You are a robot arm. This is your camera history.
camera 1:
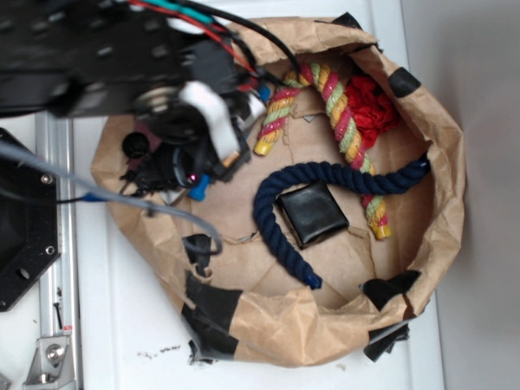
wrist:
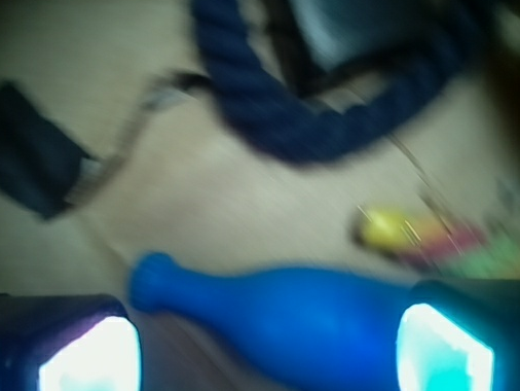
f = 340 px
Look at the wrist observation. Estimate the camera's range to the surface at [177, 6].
4.2 in
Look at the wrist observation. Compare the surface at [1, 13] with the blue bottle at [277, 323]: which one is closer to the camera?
the blue bottle at [277, 323]
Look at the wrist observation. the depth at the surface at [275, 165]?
4.1 in
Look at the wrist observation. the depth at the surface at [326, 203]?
4.0 in
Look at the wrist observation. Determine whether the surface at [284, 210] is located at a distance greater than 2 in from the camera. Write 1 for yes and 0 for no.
1
